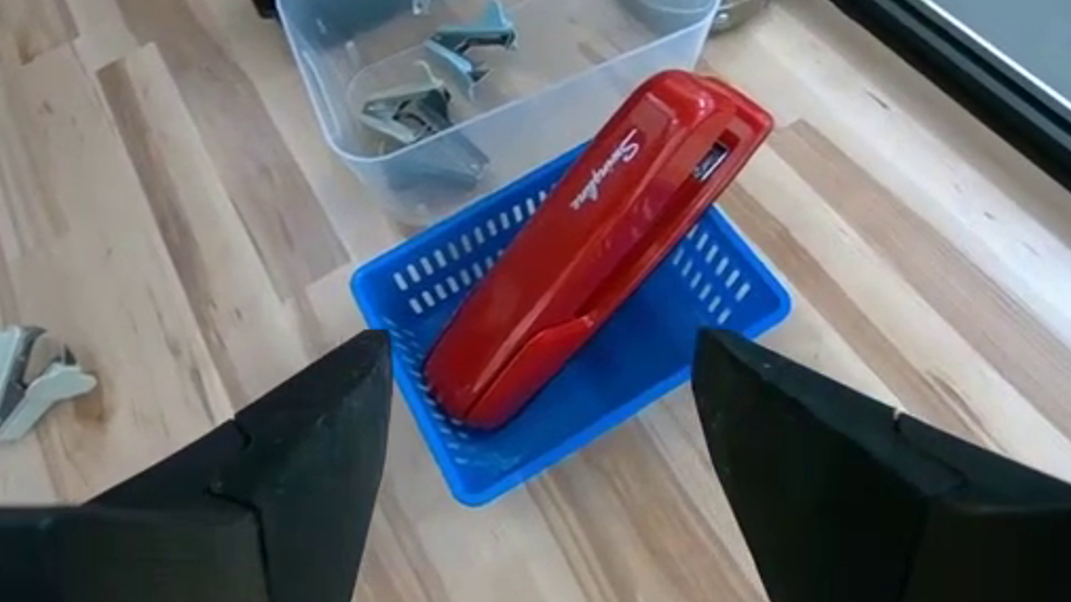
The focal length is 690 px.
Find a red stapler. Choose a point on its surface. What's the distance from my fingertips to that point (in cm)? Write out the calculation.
Where the fingertips would meet: pixel (557, 351), depth ~ 10.9 cm
Red stapler: pixel (670, 151), depth ~ 23.3 cm
Forward = object depth - fingertip depth = 23.3 - 10.9 = 12.4 cm
Right of the fingertips ~ 5.0 cm
Down from the fingertips ~ -4.7 cm
Straight-line distance = sqrt(forward**2 + right**2 + down**2) = sqrt(12.4**2 + 5.0**2 + (-4.7)**2) = 14.2 cm
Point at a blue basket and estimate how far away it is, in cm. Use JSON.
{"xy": [712, 288], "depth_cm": 31.1}
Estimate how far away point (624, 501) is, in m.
0.303
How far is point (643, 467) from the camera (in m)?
0.308
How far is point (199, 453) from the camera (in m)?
0.067
